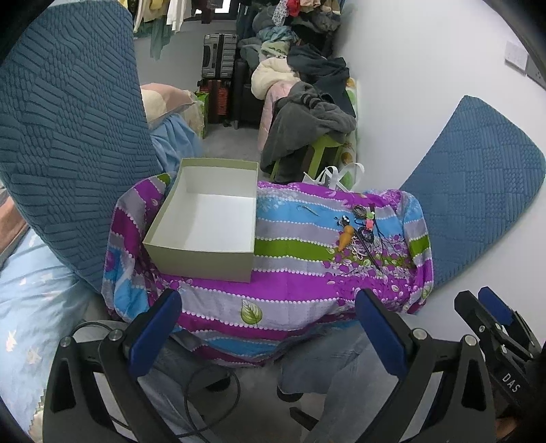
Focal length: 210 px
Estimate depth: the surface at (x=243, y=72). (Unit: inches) ~50.3 inches
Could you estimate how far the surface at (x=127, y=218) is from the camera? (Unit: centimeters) ~31.0 centimeters
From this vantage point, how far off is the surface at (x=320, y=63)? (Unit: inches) ~36.2 inches
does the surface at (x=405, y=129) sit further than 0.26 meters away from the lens Yes
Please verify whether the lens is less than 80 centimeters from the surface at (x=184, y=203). Yes
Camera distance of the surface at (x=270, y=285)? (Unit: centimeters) ~38.9 centimeters
